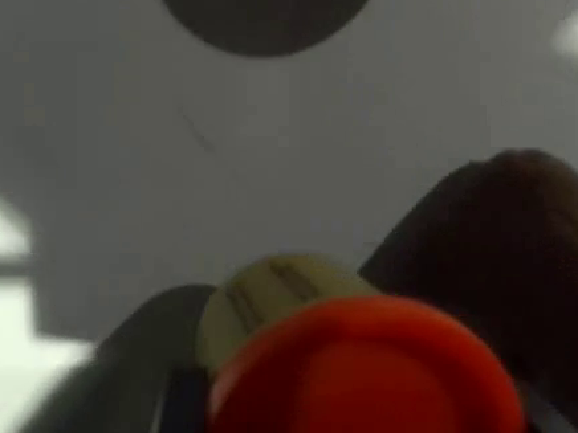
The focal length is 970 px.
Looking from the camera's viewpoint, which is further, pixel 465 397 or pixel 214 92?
pixel 214 92

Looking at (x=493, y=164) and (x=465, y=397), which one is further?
(x=493, y=164)

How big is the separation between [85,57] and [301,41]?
47 mm

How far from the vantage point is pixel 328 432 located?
145mm

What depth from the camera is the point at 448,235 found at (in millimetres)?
218

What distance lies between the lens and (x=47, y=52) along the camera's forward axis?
206 mm

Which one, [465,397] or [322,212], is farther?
[322,212]

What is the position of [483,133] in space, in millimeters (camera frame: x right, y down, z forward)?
(44, -19, 232)

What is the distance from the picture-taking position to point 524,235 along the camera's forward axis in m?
0.209

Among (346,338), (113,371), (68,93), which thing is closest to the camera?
(346,338)

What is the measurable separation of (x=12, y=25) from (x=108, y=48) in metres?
0.021

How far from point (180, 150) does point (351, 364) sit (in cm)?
8.9

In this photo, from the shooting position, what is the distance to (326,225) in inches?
9.07

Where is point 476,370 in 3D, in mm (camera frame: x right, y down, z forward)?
(28, 23, 149)

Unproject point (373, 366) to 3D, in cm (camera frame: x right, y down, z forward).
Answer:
(1.2, 2.2, 14.5)

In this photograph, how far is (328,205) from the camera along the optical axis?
229mm

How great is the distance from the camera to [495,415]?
0.491ft

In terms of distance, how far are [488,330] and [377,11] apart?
7.3 centimetres

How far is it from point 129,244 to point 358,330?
0.091 m

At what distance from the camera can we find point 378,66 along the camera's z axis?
0.728ft

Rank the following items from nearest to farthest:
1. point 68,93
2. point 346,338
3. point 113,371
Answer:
1. point 346,338
2. point 68,93
3. point 113,371

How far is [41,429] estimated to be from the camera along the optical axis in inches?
9.15

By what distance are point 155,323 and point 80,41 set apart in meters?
0.068
